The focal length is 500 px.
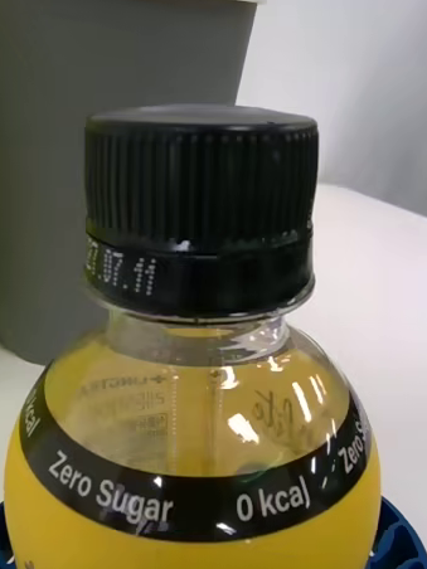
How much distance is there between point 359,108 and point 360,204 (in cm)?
13.7

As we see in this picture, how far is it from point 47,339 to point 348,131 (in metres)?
0.56

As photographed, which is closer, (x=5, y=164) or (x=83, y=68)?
(x=83, y=68)

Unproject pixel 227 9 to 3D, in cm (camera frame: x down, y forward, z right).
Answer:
(-12.8, 23.7, 0.6)

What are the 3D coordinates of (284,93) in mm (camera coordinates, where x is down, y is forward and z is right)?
(-227, 606, 84)

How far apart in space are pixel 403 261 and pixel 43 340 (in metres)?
0.40

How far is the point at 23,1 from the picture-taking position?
0.21m

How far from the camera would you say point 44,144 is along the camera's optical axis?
0.814 feet

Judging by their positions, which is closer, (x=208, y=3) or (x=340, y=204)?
(x=208, y=3)

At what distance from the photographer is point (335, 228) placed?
614 millimetres

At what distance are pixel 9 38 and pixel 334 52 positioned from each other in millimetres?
506

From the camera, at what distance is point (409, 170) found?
0.90 m

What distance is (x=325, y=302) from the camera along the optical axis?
17.88 inches

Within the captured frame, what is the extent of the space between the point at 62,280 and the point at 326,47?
48.6 centimetres

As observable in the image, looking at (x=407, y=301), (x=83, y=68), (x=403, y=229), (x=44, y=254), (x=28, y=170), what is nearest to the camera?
(x=83, y=68)

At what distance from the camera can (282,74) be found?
590 millimetres

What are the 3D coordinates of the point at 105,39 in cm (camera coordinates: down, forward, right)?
(-10.6, 21.7, -4.7)

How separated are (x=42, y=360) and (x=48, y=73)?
0.19 metres

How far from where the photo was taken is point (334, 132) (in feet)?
2.31

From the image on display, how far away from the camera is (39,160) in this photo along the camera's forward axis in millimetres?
254

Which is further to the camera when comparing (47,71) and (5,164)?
(5,164)

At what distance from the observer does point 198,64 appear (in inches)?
9.60

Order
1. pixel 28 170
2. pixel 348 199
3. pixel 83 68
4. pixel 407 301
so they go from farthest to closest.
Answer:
1. pixel 348 199
2. pixel 407 301
3. pixel 28 170
4. pixel 83 68
